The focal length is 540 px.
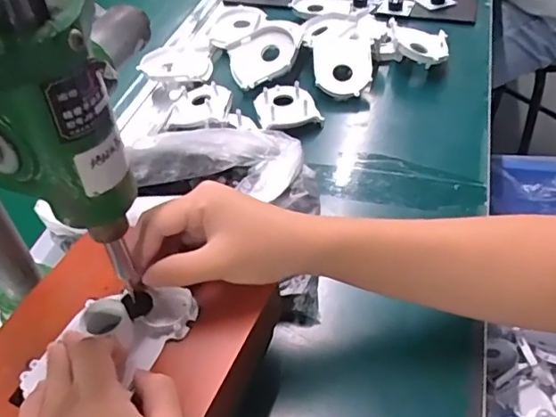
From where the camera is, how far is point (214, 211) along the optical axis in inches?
12.98

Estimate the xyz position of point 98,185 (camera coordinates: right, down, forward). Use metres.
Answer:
(-0.085, -0.011, 0.256)

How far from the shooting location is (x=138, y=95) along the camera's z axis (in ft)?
2.186

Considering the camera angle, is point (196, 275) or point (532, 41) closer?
point (196, 275)

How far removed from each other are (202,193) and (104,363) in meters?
0.112

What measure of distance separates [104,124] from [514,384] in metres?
0.688

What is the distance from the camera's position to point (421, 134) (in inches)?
22.49

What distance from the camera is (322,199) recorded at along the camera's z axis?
50.4cm

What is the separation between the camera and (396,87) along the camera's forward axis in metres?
0.638

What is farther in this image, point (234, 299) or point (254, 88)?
point (254, 88)

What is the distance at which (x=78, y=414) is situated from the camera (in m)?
0.257

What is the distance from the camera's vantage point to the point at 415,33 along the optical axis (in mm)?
661

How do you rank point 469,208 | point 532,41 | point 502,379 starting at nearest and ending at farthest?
point 469,208, point 502,379, point 532,41

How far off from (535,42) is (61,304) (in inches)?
41.75

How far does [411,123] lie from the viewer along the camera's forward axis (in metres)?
0.585

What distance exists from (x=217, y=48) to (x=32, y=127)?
501mm

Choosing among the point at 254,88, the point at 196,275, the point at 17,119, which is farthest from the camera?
the point at 254,88

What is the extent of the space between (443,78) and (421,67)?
0.096ft

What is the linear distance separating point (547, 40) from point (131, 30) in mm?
1027

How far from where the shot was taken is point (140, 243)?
33.1 centimetres

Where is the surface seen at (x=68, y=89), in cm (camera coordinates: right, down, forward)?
(-8.6, -4.9, 22.2)

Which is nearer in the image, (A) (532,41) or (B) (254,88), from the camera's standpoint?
(B) (254,88)

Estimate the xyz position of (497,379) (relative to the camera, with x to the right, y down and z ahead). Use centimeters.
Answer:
(30.1, 23.4, 74.5)
